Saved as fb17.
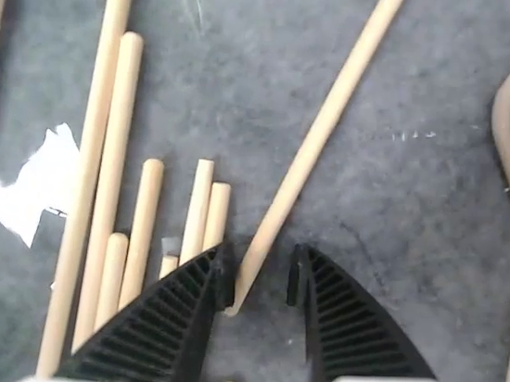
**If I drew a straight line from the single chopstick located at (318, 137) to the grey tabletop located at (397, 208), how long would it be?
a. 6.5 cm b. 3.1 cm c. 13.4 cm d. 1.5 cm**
b

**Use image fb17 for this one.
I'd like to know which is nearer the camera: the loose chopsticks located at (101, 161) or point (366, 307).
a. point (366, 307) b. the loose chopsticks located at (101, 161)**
a

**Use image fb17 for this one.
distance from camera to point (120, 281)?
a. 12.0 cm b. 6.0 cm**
a

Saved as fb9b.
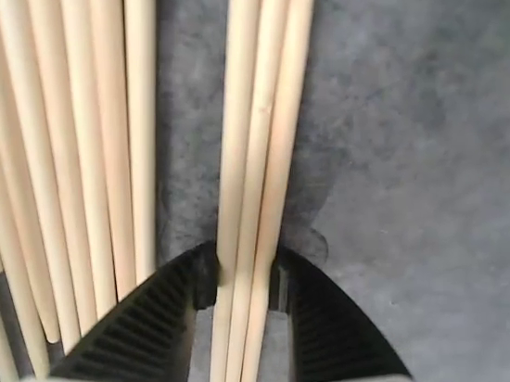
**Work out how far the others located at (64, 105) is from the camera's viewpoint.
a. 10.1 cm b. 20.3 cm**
a

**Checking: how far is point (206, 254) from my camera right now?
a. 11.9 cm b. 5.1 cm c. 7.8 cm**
a

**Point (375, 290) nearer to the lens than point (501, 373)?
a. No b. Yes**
b

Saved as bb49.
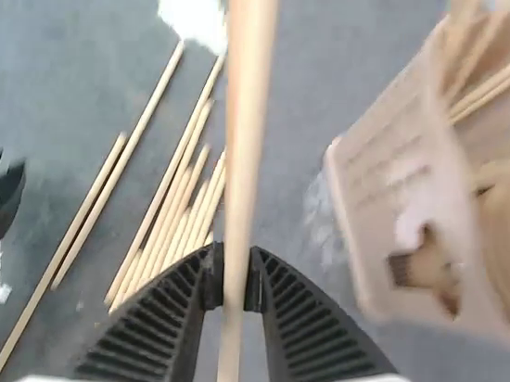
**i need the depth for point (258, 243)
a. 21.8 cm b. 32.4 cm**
b

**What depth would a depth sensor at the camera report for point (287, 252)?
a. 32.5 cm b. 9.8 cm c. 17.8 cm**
a

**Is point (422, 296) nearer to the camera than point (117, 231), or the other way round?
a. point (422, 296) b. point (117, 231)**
a

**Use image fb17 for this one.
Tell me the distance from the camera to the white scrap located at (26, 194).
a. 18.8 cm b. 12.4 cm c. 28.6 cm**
b

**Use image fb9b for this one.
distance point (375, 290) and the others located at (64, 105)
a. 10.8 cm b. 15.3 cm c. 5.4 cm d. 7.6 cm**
a

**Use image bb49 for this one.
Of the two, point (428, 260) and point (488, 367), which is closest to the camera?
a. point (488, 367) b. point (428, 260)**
b

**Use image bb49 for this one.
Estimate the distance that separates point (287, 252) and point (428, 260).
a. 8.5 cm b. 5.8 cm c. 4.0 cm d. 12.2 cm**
d

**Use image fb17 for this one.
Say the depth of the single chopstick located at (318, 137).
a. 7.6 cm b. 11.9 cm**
b

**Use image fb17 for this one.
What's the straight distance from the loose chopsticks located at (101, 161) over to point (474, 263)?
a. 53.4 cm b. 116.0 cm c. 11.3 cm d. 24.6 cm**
c

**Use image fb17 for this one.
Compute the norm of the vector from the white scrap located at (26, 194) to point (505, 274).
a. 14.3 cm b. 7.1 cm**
a

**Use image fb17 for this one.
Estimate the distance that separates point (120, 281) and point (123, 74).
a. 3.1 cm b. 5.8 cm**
b

